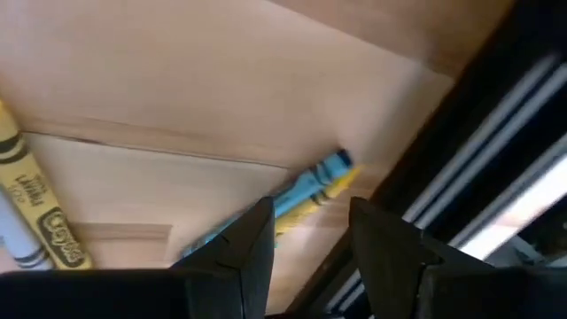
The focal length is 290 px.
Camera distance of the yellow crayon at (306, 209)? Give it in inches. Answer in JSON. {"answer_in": 4.8}
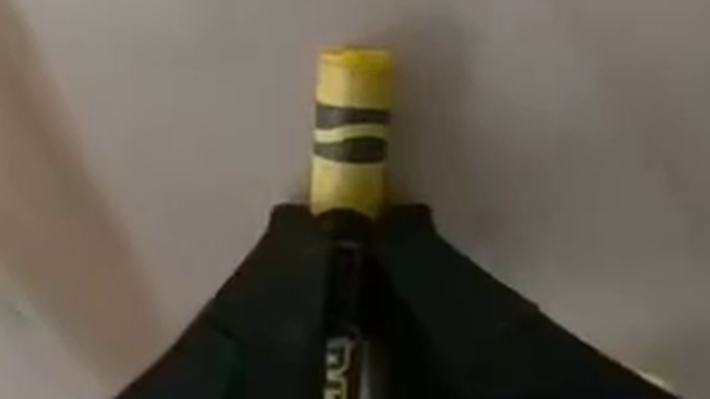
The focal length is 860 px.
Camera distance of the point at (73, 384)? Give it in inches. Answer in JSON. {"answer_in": 4.2}
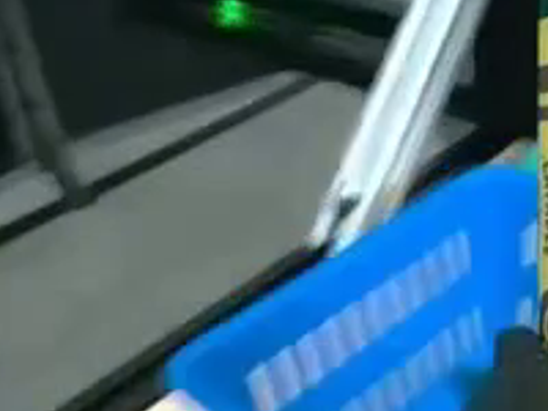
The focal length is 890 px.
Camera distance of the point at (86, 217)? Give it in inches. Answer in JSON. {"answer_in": 80.6}
